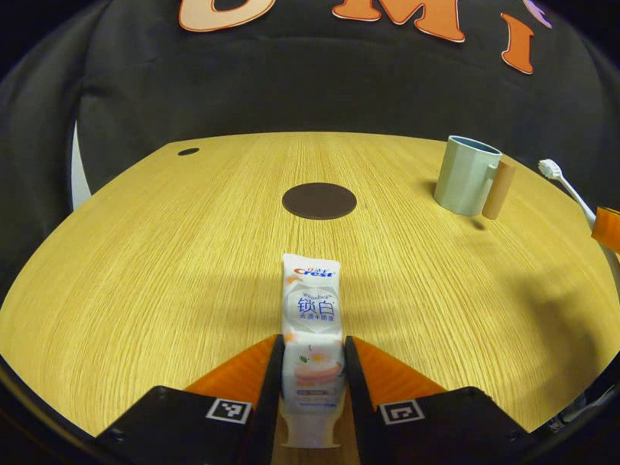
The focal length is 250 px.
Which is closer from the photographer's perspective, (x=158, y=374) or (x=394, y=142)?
(x=158, y=374)

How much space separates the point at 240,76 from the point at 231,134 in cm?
10.1

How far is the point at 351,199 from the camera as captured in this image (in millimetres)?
190

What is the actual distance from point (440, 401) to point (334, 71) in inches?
13.90

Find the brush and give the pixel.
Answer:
[571, 191]

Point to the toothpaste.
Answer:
[312,336]

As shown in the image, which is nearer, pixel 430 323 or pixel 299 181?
pixel 430 323

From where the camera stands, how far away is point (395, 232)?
0.534 ft

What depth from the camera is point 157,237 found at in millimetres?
152

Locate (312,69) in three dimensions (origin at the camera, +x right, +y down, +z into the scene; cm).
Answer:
(0.3, -23.2, 24.4)

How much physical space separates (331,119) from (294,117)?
0.05 metres

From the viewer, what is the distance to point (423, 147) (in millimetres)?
300

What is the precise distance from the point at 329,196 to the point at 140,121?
0.999 feet

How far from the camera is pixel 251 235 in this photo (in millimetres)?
155

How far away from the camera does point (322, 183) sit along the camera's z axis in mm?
206

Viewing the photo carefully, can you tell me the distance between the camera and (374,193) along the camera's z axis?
19.8 centimetres

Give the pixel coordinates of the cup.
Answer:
(466,176)

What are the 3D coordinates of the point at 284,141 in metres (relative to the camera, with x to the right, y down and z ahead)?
(-0.034, -0.135, 0.296)

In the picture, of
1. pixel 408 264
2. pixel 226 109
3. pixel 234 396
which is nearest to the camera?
pixel 234 396

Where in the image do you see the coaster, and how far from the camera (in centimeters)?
[319, 201], 18.5 centimeters

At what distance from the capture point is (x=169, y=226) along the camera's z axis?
16.0 cm

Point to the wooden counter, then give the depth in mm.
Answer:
(170, 275), 129 mm
